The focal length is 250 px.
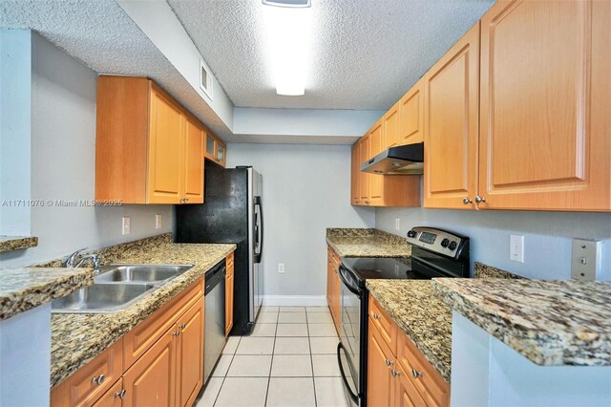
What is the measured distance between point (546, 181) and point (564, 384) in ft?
1.84

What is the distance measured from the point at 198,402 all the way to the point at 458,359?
188 centimetres

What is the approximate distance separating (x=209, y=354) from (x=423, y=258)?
1763mm

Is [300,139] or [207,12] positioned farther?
[300,139]

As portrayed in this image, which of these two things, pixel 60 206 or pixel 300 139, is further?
pixel 300 139

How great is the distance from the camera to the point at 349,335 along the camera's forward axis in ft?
5.94

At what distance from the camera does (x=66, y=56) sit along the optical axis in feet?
4.51

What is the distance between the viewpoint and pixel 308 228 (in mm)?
3391

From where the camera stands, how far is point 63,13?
1.05 metres

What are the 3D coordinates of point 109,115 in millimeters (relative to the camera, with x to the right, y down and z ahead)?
(-1237, -557, 1599)

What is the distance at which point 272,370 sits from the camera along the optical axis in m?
2.06

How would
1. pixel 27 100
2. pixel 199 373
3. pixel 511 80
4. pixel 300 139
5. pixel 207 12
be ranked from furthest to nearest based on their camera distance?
pixel 300 139 → pixel 199 373 → pixel 207 12 → pixel 27 100 → pixel 511 80

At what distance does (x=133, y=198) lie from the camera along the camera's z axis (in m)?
1.60

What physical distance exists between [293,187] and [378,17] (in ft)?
7.15

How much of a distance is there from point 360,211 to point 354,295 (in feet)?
6.12

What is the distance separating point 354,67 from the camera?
6.58 ft

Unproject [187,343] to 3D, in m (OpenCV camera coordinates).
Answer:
(-0.71, 0.84, 1.52)

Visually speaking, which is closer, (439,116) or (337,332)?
(439,116)

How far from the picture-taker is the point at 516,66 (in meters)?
0.85

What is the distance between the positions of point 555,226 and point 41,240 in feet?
7.66

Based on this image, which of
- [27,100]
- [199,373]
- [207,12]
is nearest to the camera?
[27,100]

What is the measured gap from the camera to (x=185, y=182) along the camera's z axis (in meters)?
2.13

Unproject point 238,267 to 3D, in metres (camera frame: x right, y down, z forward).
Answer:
(-0.69, 0.65, 2.59)
